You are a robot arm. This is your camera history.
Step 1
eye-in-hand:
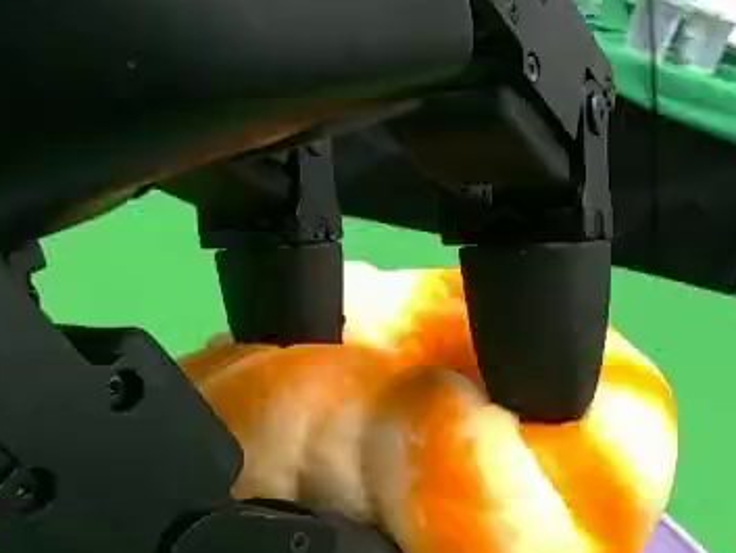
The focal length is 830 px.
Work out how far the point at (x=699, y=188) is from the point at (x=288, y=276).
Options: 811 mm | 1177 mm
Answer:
811 mm
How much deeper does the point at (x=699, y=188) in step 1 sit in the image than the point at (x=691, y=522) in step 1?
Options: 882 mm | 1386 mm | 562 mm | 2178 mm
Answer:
562 mm
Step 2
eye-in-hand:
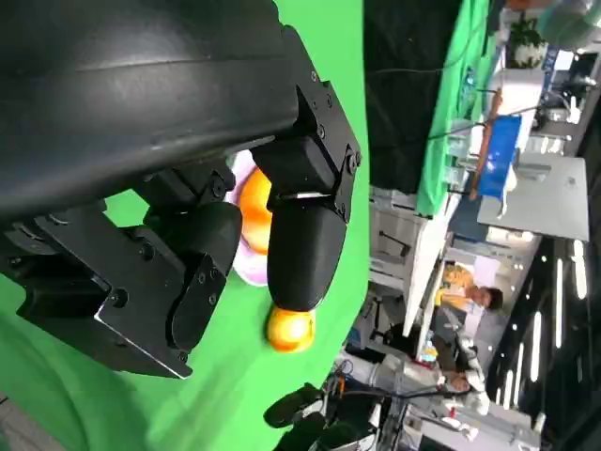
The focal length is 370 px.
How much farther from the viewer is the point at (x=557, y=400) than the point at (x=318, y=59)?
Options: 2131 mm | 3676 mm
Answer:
3676 mm
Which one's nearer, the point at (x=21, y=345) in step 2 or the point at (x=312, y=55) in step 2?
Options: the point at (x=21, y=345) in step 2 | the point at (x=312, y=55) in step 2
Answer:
the point at (x=21, y=345) in step 2
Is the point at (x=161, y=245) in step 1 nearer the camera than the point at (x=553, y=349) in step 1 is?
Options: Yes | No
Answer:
No
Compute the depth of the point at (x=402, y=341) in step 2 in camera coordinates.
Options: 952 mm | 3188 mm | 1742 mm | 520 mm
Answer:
3188 mm
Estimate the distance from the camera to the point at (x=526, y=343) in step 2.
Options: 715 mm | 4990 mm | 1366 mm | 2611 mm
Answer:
4990 mm
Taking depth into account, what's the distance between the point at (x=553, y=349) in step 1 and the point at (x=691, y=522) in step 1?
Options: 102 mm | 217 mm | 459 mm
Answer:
217 mm
